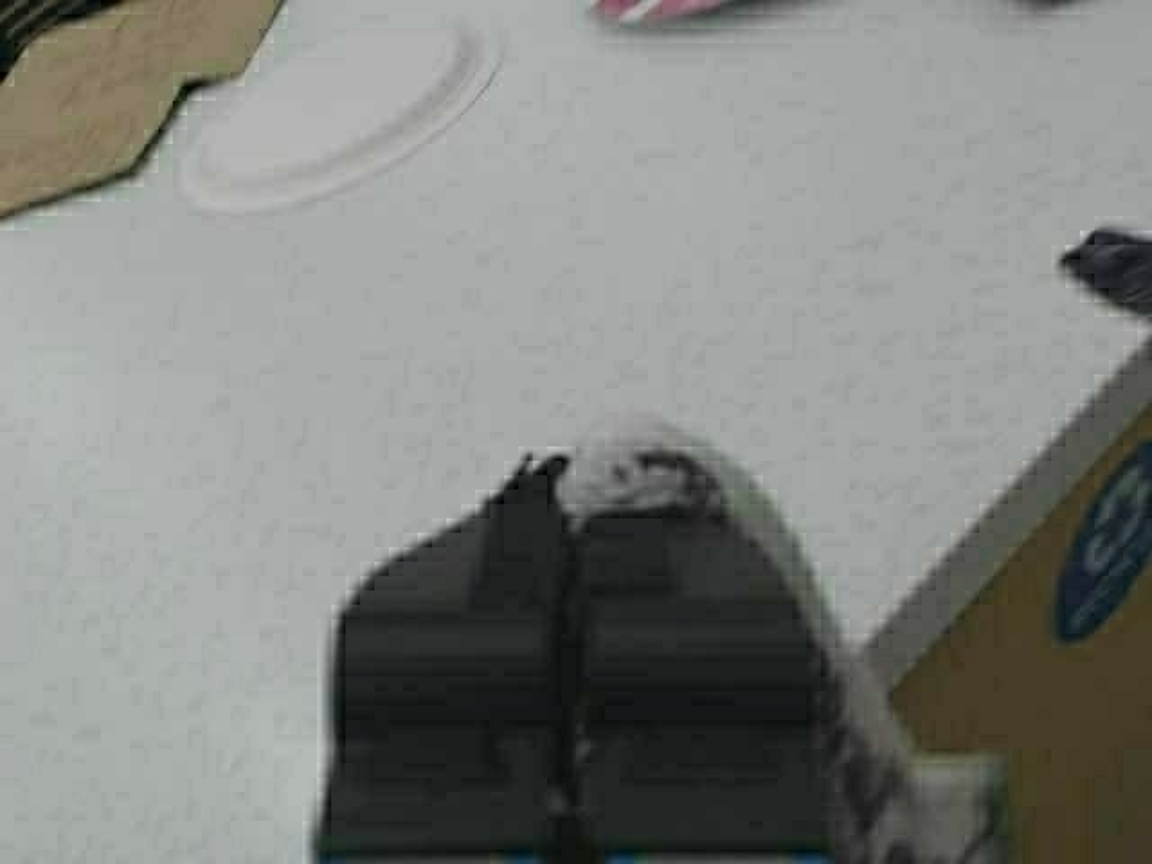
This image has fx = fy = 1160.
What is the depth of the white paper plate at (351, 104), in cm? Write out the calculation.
True size ≈ 20.5 cm
Edge pixels: (184, 187), (488, 38)
Size in the image = √((488 − 184)² + (187 − 38)²) = 339 px
Distance from the camera = focal length × true size / size in the image = 1160 × 20.5 / 339 = 70.1 cm
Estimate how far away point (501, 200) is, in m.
0.57
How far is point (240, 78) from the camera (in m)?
0.81
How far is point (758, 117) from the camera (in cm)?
54.9
